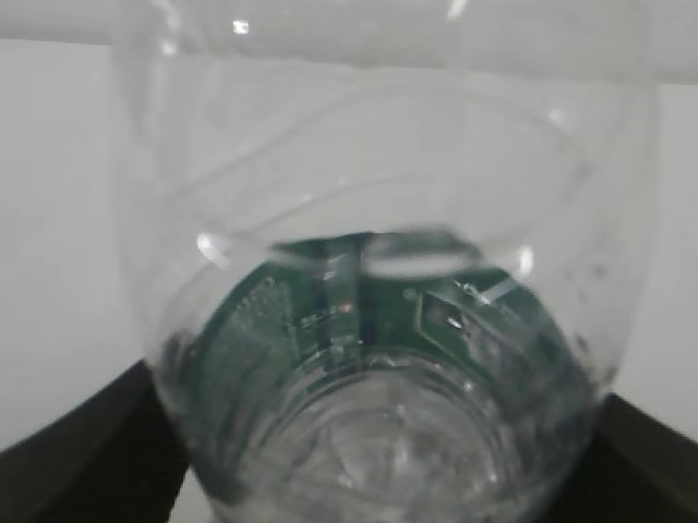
Euclidean distance the surface at (139, 471) to the surface at (615, 312): 0.18 meters
the surface at (660, 51) depth estimate: 0.34 meters
nearer the camera, the surface at (29, 53) or the surface at (93, 369): the surface at (93, 369)
